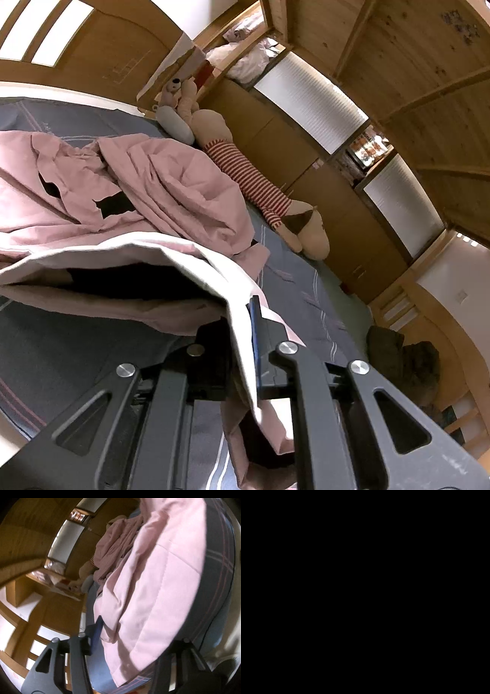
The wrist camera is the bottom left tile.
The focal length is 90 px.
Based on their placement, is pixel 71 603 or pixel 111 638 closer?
pixel 111 638

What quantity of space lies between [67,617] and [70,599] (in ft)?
1.00

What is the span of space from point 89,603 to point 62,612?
0.27 m

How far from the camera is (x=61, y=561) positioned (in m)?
1.27

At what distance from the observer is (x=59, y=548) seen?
1175 mm

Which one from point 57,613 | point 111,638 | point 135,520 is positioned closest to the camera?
point 111,638

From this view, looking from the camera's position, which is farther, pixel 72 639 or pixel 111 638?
pixel 111 638

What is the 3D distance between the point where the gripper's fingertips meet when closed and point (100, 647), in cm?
22.8

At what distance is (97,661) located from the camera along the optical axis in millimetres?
263

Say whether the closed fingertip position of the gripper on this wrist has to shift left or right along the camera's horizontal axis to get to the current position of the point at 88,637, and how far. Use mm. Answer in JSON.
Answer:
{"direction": "left", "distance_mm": 27}

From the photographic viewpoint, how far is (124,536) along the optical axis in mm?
358

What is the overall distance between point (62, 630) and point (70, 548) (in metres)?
1.30

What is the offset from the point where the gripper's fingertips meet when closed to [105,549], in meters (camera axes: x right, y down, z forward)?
(-0.072, -0.249, 0.272)

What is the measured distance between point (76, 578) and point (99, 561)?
1.12m

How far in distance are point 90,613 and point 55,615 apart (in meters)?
0.32

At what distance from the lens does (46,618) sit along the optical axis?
50.8 centimetres

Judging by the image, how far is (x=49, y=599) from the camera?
0.69 meters

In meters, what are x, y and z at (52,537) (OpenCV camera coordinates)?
(-1.052, -0.881, 0.941)

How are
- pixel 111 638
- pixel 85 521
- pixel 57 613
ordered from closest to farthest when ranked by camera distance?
pixel 111 638, pixel 57 613, pixel 85 521

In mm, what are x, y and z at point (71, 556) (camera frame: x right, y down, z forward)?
(-777, -599, 1242)

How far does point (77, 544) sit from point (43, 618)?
122.6 centimetres

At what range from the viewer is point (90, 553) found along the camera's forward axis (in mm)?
1302

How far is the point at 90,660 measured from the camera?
324mm

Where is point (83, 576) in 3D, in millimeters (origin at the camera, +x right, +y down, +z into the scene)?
(-491, -235, 1133)

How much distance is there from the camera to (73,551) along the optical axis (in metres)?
1.22

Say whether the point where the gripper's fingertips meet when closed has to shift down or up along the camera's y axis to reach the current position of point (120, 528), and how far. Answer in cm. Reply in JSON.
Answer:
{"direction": "up", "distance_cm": 33.7}

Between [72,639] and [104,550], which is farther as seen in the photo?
[104,550]
